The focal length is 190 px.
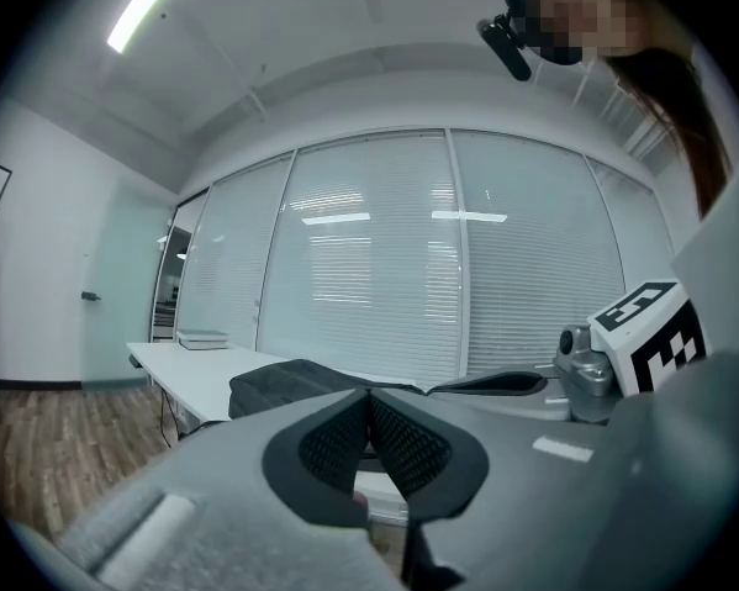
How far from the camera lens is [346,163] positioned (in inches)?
42.78

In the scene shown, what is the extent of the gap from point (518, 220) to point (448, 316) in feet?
2.134

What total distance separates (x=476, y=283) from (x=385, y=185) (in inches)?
28.93

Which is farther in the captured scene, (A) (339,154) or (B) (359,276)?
(A) (339,154)

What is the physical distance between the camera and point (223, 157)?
150.6cm

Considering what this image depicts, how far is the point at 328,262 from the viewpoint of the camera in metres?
0.978

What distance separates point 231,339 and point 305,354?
1.887 feet

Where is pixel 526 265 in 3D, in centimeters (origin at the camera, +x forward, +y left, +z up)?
(74.4, -76.2, 14.7)

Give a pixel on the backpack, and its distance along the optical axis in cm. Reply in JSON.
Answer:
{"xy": [289, 381], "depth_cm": 41.0}

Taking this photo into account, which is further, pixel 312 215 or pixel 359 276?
pixel 312 215

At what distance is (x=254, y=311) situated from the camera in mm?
1018

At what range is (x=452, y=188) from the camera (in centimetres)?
90.3

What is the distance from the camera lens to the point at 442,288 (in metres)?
0.831

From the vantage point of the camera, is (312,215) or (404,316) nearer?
(404,316)

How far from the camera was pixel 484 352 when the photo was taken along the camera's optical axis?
72.7 cm

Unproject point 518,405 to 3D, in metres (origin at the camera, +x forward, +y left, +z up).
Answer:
(0.089, -0.095, -0.070)

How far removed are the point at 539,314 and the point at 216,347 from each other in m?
1.649

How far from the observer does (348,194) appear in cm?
103.1
